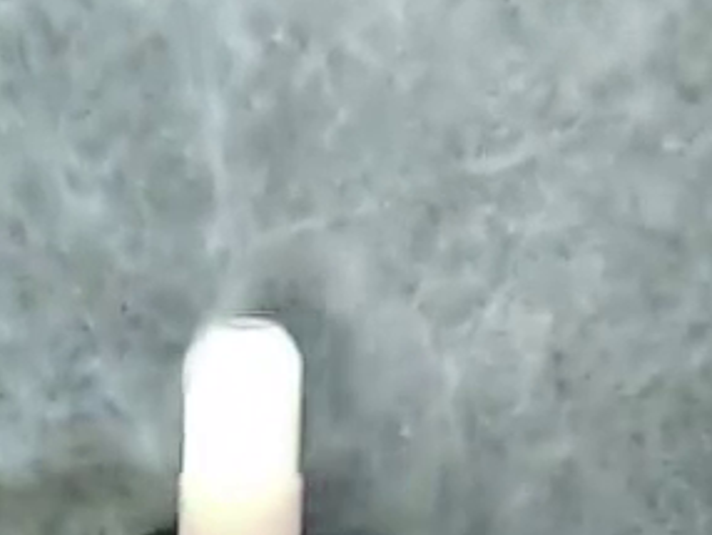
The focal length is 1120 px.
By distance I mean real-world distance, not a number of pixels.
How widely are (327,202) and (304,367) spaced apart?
0.018 metres

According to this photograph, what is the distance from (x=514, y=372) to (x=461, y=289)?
0.035 ft

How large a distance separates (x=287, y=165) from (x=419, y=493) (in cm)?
3.9

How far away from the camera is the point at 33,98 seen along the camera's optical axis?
11.8 cm

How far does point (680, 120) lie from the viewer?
4.69 inches

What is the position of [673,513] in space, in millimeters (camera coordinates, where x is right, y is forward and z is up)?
(35, 124, -27)

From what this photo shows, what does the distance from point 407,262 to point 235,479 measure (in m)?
0.030

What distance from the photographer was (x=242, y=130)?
11.9 cm

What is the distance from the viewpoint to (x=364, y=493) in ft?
0.407

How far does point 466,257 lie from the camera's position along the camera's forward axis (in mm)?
121

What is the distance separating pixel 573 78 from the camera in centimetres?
11.9

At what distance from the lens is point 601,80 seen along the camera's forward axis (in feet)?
0.389

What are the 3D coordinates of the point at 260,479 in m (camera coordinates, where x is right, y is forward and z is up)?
(-0.010, 0.119, -0.023)

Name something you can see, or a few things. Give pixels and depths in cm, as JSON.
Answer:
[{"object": "white stick", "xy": [237, 416], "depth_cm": 11.8}]

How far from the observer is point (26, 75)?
0.118 m
